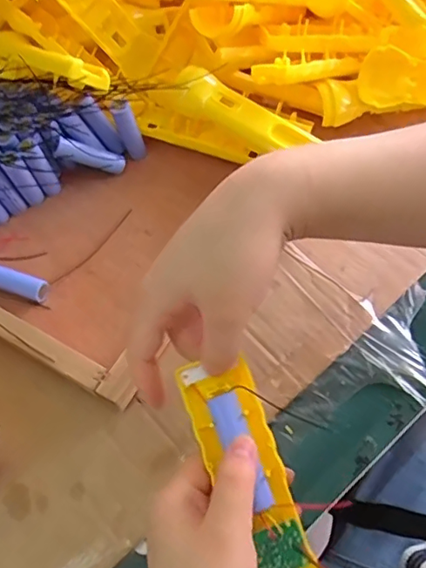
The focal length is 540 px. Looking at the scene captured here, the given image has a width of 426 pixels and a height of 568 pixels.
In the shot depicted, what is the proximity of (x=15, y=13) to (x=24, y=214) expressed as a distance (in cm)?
19.7

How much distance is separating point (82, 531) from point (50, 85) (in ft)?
1.209

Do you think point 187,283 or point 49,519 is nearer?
point 187,283

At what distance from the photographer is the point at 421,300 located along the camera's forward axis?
0.458m

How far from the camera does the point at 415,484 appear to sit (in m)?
0.505

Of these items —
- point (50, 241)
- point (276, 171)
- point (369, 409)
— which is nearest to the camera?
point (276, 171)

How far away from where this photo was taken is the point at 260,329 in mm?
433

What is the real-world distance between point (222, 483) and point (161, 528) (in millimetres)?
46

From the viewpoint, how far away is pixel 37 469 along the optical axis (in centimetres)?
38.8

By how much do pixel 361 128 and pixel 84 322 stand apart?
0.330m

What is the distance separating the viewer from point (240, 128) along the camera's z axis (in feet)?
1.584

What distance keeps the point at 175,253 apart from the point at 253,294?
48 millimetres

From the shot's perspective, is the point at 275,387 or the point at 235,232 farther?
the point at 275,387

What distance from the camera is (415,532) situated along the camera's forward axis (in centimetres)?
44.0

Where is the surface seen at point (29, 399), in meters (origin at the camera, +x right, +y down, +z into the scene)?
(-0.140, 0.088, 0.411)

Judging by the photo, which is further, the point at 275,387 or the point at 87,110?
the point at 87,110

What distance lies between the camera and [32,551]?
369mm

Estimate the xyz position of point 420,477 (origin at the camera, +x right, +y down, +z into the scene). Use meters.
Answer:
(0.192, 0.179, 0.507)

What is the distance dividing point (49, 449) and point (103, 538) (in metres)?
0.073

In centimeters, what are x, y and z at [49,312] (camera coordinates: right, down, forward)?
(-13.4, 2.3, 44.1)

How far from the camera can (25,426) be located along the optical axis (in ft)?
1.312

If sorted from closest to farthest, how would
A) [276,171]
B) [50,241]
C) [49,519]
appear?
[276,171], [49,519], [50,241]

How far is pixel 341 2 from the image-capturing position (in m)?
0.500
